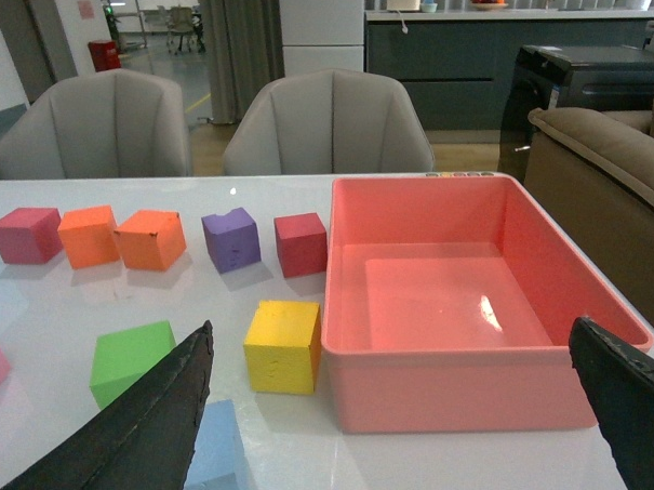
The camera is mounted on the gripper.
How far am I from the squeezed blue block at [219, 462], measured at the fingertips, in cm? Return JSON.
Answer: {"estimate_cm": 23.9}
